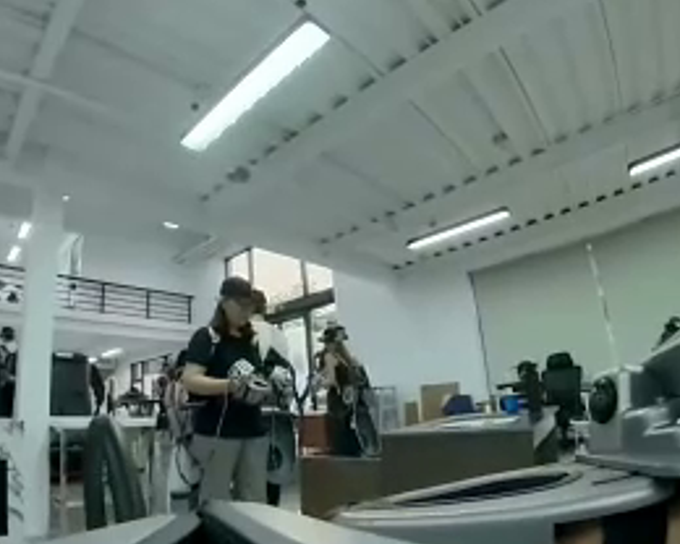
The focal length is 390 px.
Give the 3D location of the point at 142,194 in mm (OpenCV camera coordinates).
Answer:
(-1705, -725, 3174)

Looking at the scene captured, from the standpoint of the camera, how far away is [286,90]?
8.468ft

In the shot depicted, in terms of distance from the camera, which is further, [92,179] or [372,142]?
[372,142]

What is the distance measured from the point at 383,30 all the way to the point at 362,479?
2.345 metres

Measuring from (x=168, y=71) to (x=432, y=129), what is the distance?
2.092m

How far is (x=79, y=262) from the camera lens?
421.3cm

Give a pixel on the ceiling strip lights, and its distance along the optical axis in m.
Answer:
(247, 87), 2.049 m

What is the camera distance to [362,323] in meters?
6.343

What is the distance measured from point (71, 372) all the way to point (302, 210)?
2.807m

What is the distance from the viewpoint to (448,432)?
112.8cm

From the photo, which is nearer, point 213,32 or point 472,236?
point 213,32

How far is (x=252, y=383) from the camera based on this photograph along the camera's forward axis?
1.620m

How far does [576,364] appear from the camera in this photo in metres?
5.183

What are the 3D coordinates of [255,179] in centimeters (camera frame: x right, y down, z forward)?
(-69.0, -79.8, 327.7)

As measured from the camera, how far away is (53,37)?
1.524 meters

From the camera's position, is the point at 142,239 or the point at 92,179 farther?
the point at 142,239

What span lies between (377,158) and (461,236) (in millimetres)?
2543

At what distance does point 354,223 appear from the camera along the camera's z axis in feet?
15.758
